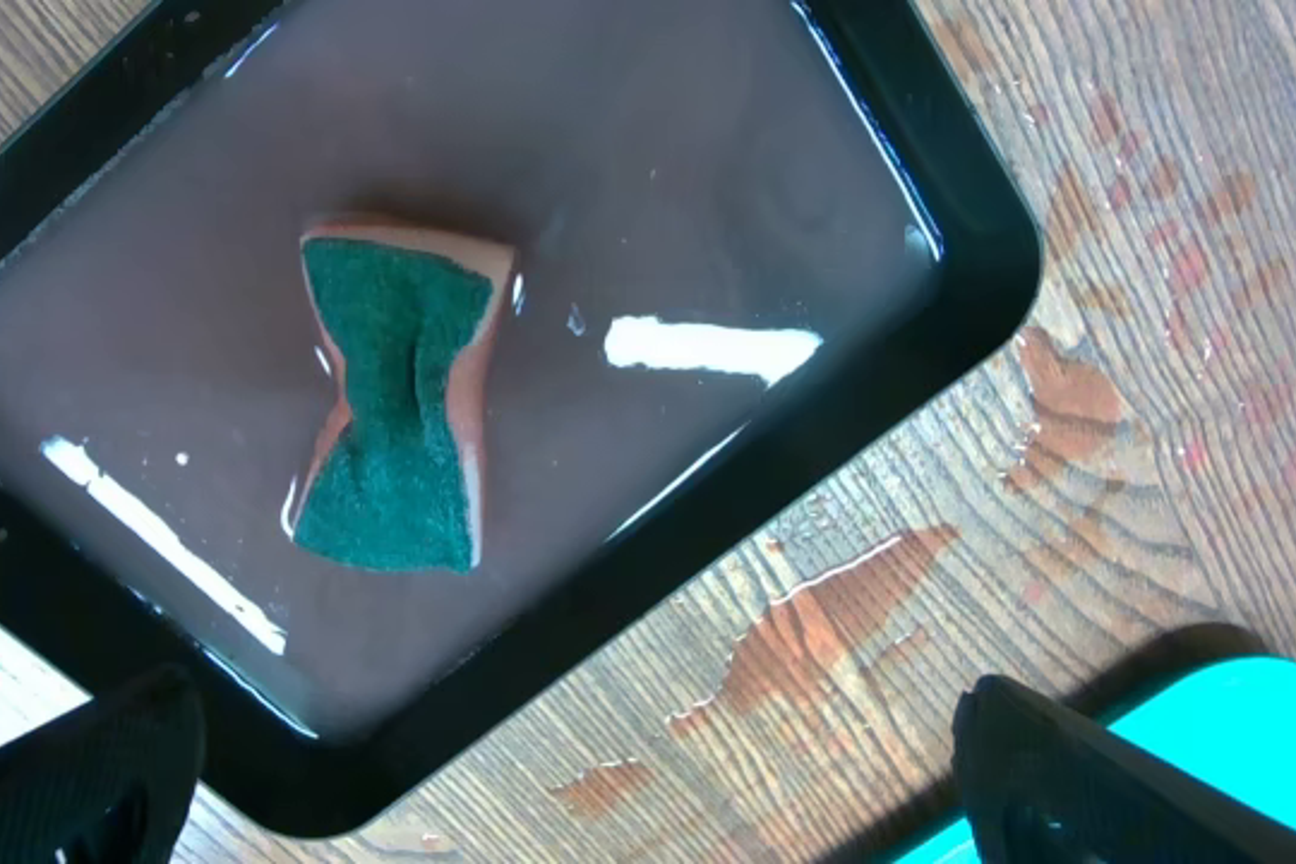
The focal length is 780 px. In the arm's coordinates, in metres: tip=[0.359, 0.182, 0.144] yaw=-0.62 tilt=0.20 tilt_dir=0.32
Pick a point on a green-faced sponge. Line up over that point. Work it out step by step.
Green-faced sponge: at (404, 284)
Going straight down, the gripper lands at: (518, 408)
Offset right in the image ≈ -0.029 m
Offset up in the image ≈ 0.038 m
Image right, in the arm's axes = (cos(yaw), sin(yaw)) = (cos(-0.62), sin(-0.62)) = (0.814, -0.581)
Image up, in the arm's axes = (-sin(yaw), cos(yaw)) = (0.581, 0.814)
Move = offset right × image right + offset up × image up = -0.029 × (0.814, -0.581) + 0.038 × (0.581, 0.814) = (-0.002, 0.048) m
Goal = tip + move = (0.359, 0.182) + (-0.002, 0.048) = (0.357, 0.230) m
Distance to move = √((-0.002)² + 0.048²) = 0.048 m
Lined up before moving (within 0.02 m)? 0.048 ≥ 0.02, so no
